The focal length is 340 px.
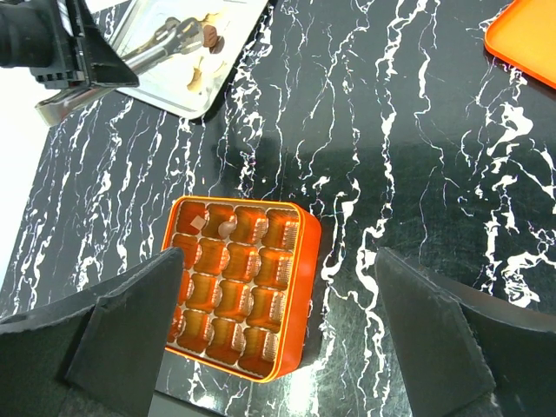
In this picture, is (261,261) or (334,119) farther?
(334,119)

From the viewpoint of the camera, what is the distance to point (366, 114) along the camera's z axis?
0.41 m

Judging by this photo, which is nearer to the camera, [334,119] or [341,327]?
[341,327]

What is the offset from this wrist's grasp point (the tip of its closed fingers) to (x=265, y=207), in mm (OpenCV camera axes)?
(-16, -25, 233)

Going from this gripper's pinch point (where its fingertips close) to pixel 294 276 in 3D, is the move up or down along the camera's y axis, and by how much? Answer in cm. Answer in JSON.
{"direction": "down", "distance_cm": 4.6}

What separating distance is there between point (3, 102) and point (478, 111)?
2.842 feet

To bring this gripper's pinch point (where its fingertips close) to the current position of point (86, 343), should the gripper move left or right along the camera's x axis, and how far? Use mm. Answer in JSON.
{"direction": "left", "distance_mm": 43}

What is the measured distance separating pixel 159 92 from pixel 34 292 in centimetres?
42.9

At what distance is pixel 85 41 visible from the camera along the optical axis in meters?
0.36

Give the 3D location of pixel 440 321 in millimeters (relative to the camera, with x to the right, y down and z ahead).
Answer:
(42, 29, 90)

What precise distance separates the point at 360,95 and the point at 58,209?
0.58 meters

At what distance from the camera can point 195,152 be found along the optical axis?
0.52m

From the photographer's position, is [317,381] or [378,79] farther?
[378,79]

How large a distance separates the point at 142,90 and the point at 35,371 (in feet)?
2.09

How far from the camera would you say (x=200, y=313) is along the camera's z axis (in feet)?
1.33

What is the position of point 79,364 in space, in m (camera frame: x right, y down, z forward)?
(-0.045, 0.034, 0.075)

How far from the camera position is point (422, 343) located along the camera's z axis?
4.01 inches

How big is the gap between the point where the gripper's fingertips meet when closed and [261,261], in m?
0.26

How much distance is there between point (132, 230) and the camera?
53.9 centimetres

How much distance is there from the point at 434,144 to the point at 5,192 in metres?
0.81

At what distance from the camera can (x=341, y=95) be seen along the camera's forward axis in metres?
0.43

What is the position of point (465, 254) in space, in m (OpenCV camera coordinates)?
(0.178, 0.041, 0.328)

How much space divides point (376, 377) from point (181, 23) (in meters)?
0.52

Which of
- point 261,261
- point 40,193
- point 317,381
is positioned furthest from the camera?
point 40,193

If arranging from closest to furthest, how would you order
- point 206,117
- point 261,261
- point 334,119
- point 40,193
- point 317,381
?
point 317,381 → point 261,261 → point 334,119 → point 206,117 → point 40,193

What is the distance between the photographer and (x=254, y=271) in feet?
1.35

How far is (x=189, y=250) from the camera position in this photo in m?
0.43
